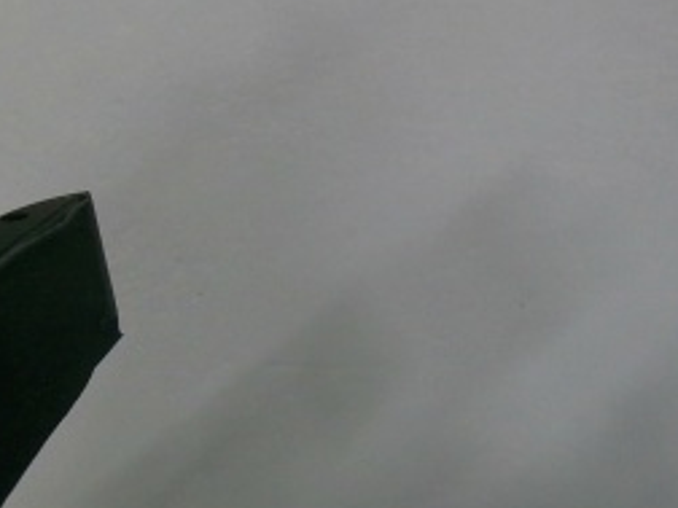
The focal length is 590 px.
Query: Looking at this photo, what's the depth of the spot at pixel 359,133? (in inches) Just the number.
Result: 6.7
Query: Is it the spot at pixel 534,463 or the spot at pixel 135,221 that's farther from the camera?
Result: spot at pixel 135,221
Query: Which is further off, the spot at pixel 577,135 or the spot at pixel 585,455?
Result: spot at pixel 577,135
Query: Of the two, the spot at pixel 318,49 and the spot at pixel 305,458, which one is farther back?
Result: spot at pixel 318,49
